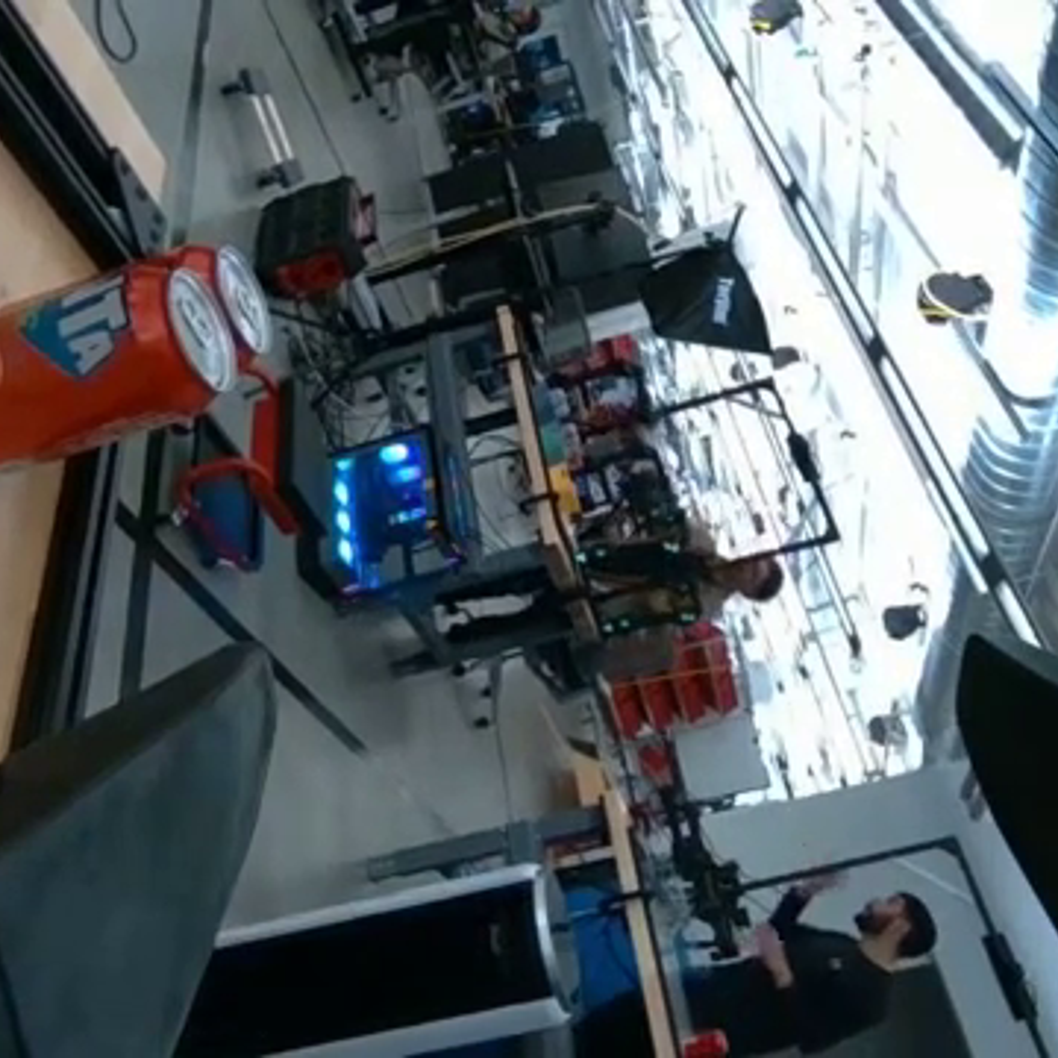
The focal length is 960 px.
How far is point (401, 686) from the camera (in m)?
3.891
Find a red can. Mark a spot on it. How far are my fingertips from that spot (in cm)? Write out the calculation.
Where the fingertips would meet: at (602, 687), depth ≈ 10.9 cm
Red can: at (98, 362), depth ≈ 38.7 cm
Forward = object depth − fingertip depth = 38.7 − 10.9 = 27.8 cm
Right of the fingertips ≈ -17.8 cm
Down from the fingertips ≈ -8.4 cm
Straight-line distance = √(forward² + right² + down²) = √(27.8² + (-17.8)² + (-8.4)²) = 34.1 cm
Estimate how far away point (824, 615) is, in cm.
465.3
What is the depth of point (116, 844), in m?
0.074
